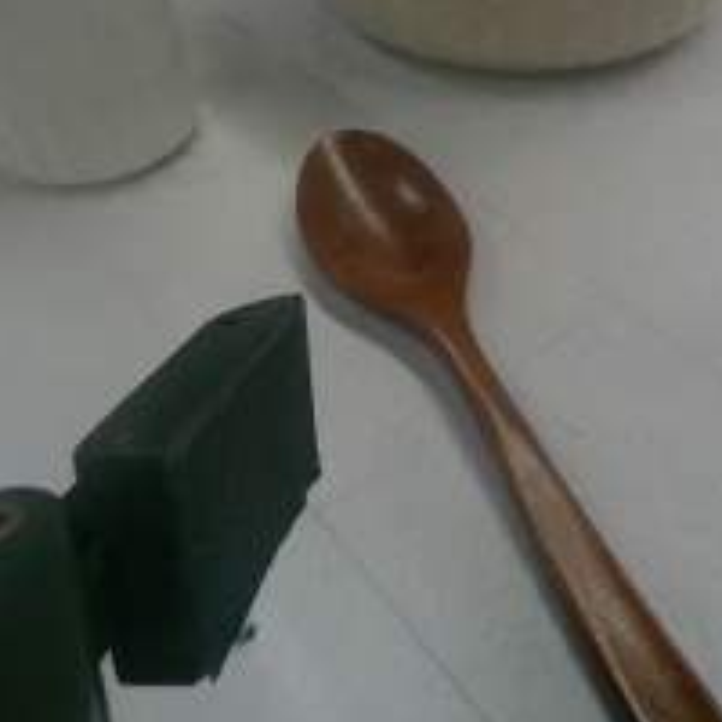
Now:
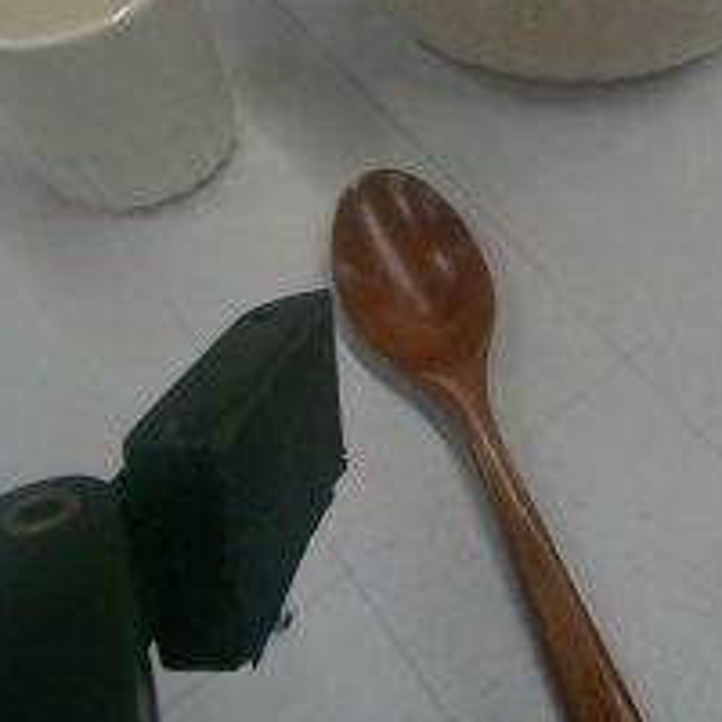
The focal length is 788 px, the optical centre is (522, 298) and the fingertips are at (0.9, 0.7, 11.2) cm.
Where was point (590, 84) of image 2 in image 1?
[553, 74]
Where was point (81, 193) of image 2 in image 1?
[29, 166]
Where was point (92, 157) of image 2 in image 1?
[43, 114]
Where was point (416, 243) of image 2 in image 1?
[386, 185]
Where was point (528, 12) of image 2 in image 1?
out of view
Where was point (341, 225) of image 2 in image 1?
[306, 182]
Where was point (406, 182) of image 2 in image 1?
[373, 139]
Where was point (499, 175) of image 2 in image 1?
[469, 152]
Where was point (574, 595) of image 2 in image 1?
[587, 524]
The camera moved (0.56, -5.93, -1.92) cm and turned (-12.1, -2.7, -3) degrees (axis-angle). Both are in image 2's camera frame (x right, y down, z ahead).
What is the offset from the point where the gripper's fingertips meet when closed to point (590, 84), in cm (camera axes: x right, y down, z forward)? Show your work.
Match in image 1: (553, 74)
Lens distortion: small
Without the rotation = (553, 74) rotated by (12.1, 2.7, 3) degrees = (612, -118)
Parallax in y = -118 − 84 = -202 px
Pixels from centre = -118 − 298 = -416 px
Depth = (focal length × move down − pixels from centre × move ahead) ÷ parallax = (788 × (-5.93) − (-416) × (-1.92)) ÷ (-202) = (-4672.84 − 798.72) ÷ (-202) = -5471.56 ÷ (-202) = 27.1 cm
Right of the camera = (x − centre x) × depth ÷ focal length = (590 − 522) × 27.1 ÷ 788 = 2.3 cm
Down from the camera = (y − centre y) × depth ÷ focal length = (84 − 298) × 27.1 ÷ 788 = -7.4 cm
Offset = (right, down, depth) − fingertips = (2.3, -7.4, 27.1) − (0.9, 0.7, 11.2) = (1.4, -8.1, 15.9) cm
Would closing now pinch that exact spot? no
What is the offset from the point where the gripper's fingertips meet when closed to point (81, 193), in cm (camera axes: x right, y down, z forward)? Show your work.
Match in image 1: (29, 166)
Lens distortion: small
Without the rotation = (29, 166) rotated by (12.1, 2.7, 3) degrees = (63, -34)
Parallax in y = -34 − 193 = -227 px
Pixels from centre = -34 − 298 = -332 px
Depth = (focal length × move down − pixels from centre × move ahead) ÷ parallax = (788 × (-5.93) − (-332) × (-1.92)) ÷ (-227) = (-4672.84 − 637.44) ÷ (-227) = -5310.28 ÷ (-227) = 23.4 cm
Right of the camera = (x − centre x) × depth ÷ focal length = (81 − 522) × 23.4 ÷ 788 = -13.1 cm
Down from the camera = (y − centre y) × depth ÷ focal length = (193 − 298) × 23.4 ÷ 788 = -3.1 cm
Offset = (right, down, depth) − fingertips = (-13.1, -3.1, 23.4) − (0.9, 0.7, 11.2) = (-14.0, -3.8, 12.2) cm
Would closing now pinch that exact spot? no
